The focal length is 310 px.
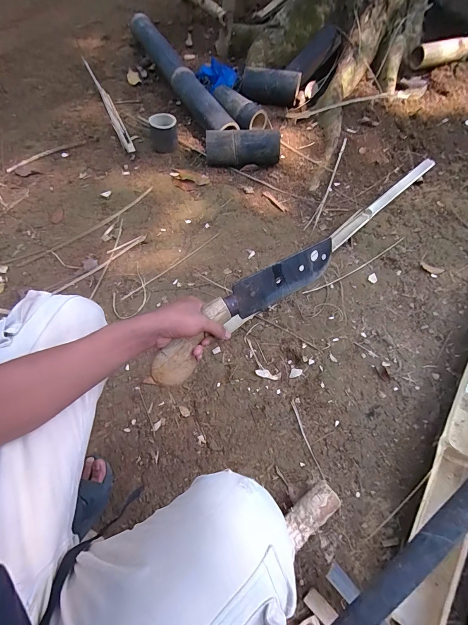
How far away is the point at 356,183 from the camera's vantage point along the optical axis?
1.013 metres

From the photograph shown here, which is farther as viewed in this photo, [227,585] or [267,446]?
[267,446]

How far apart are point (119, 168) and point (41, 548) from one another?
1.071m

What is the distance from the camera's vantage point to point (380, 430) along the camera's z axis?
2.264ft

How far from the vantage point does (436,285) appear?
0.804 metres

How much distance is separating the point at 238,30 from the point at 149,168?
0.934m

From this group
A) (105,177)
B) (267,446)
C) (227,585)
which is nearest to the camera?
(227,585)

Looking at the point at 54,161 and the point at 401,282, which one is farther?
the point at 54,161

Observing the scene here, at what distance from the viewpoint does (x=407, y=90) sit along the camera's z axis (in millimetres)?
1133

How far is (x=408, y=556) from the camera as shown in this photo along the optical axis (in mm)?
362

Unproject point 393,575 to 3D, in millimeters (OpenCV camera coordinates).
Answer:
(189, 310, 363)

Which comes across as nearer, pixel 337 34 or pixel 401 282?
pixel 401 282

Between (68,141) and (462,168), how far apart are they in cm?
137.3

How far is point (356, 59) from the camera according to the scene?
43.71 inches

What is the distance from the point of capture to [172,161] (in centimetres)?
108.1

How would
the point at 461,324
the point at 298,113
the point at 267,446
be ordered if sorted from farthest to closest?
the point at 298,113
the point at 461,324
the point at 267,446

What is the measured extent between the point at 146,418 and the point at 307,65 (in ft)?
4.534

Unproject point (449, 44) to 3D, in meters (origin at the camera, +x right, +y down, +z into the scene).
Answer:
(0.779, -0.966, 1.110)

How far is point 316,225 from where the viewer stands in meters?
0.941

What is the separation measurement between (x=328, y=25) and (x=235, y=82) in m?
0.392

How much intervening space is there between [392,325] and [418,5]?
3.861 feet

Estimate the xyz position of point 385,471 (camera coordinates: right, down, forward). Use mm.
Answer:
(324, 341, 659)

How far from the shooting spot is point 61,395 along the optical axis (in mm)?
373
